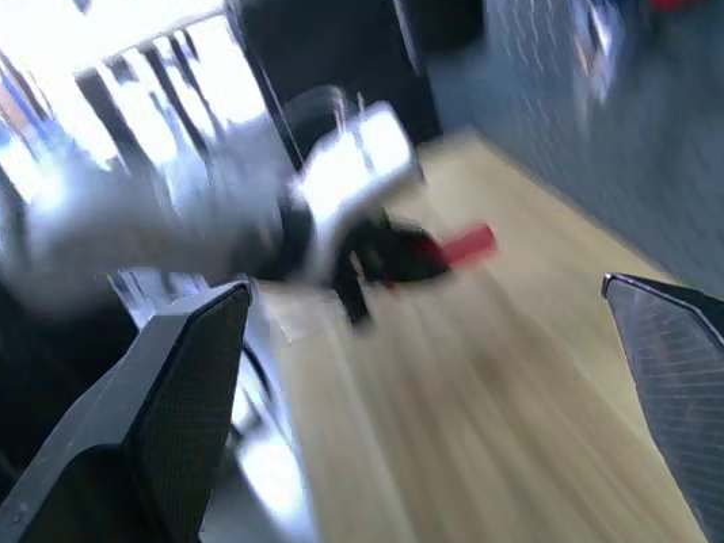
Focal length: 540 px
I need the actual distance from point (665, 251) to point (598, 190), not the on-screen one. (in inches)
2.8 inches
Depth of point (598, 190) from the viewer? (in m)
0.400 meters
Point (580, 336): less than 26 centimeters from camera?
nope
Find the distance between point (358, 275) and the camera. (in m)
0.327 meters
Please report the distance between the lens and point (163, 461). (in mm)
69 millimeters
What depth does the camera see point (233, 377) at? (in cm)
9.6 centimeters
